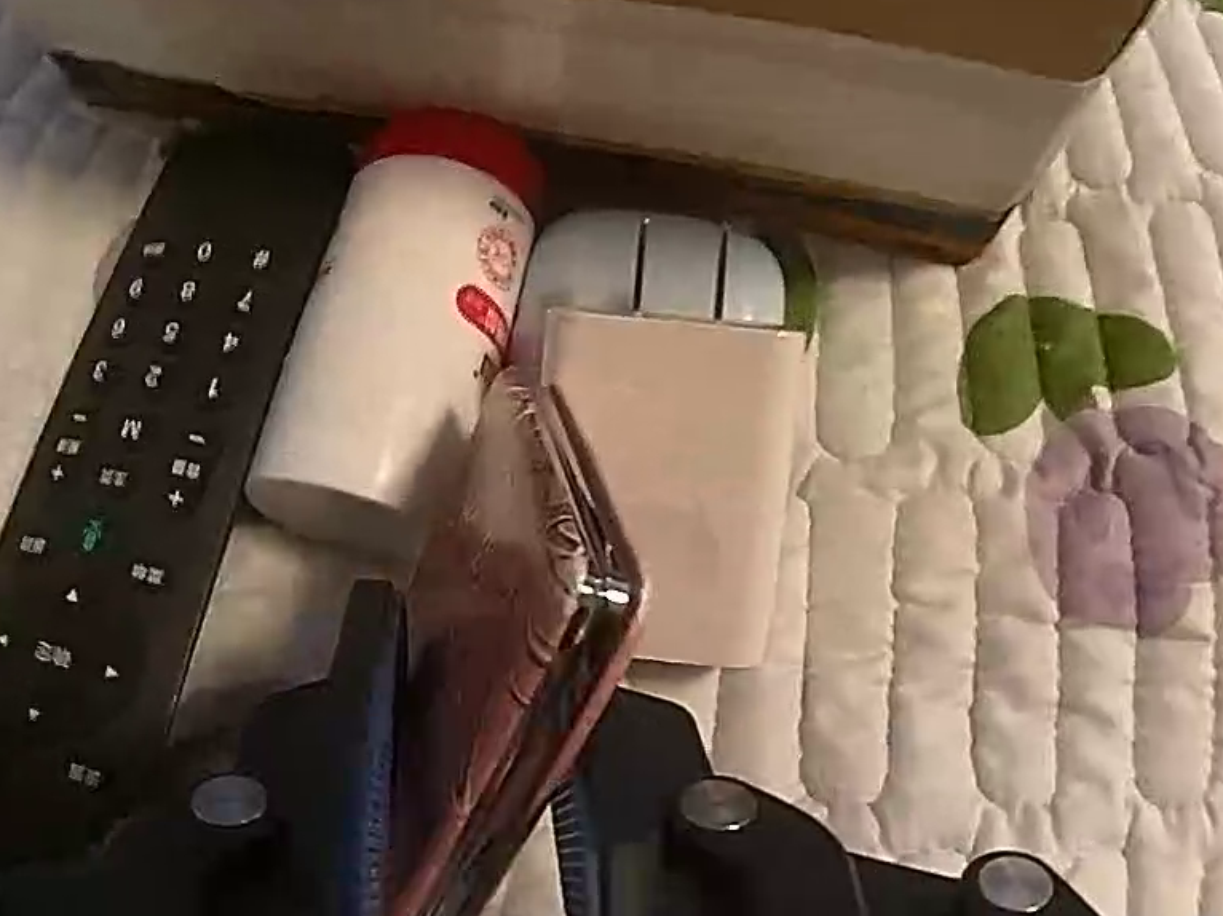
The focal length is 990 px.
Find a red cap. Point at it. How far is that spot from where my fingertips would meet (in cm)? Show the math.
Where the fingertips would meet: at (479, 629), depth ≈ 12.9 cm
Red cap: at (455, 144), depth ≈ 17.1 cm
Forward = object depth - fingertip depth = 17.1 - 12.9 = 4.2 cm
Right of the fingertips ≈ -0.4 cm
Down from the fingertips ≈ -7.4 cm
Straight-line distance = √(forward² + right² + down²) = √(4.2² + (-0.4)² + (-7.4)²) = 8.5 cm
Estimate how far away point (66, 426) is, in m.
0.160
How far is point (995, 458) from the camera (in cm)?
15.6
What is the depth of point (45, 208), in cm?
20.4
